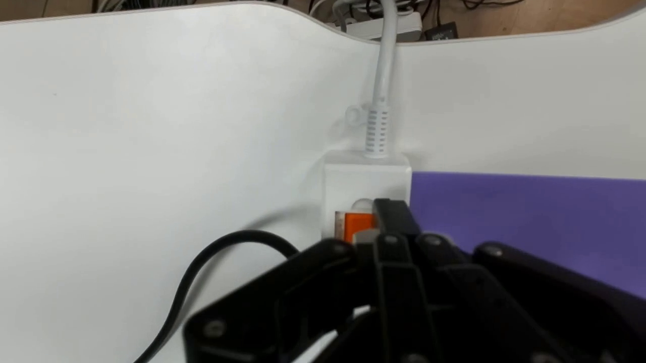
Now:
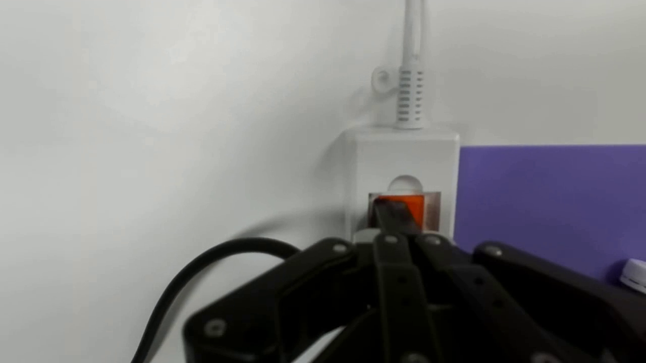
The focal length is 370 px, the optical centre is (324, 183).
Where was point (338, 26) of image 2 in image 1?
[323, 69]
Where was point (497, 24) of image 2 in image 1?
[457, 70]
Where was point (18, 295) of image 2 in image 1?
[72, 266]
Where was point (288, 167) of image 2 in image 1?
[281, 179]
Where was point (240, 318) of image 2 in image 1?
on the gripper
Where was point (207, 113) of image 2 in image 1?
[217, 134]
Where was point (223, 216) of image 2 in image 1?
[229, 215]
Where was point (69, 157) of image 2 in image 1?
[111, 164]
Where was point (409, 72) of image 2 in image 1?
[375, 112]
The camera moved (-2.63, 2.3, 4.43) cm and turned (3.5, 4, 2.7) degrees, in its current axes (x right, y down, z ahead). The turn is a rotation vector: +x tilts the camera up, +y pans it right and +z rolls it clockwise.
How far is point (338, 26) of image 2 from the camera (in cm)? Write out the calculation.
Match in image 1: (323, 69)
Lens distortion: small
Without the rotation = (323, 69) rotated by (-3.5, -4, -2.7) degrees = (293, 94)
Parallax in y = 94 - 26 = 68 px
Pixels from centre = 94 - 183 = -89 px
Depth = (focal length * move down - pixels from centre * move ahead) / parallax = (370 * 2.3 - (-89) * 4.43) / 68 = (851 - (-394.27)) / 68 = 1245.27 / 68 = 18.3 cm
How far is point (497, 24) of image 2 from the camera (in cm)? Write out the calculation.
Match in image 1: (457, 70)
Lens distortion: small
Without the rotation = (457, 70) rotated by (-3.5, -4, -2.7) degrees = (422, 91)
Parallax in x = 422 - 497 = -75 px
Pixels from centre = 422 - 324 = 98 px
Depth = (focal length * move right - pixels from centre * move ahead) / parallax = (370 * (-2.63) - 98 * 4.43) / (-75) = (-973.1 - 434.14) / (-75) = -1407.24 / (-75) = 18.8 cm
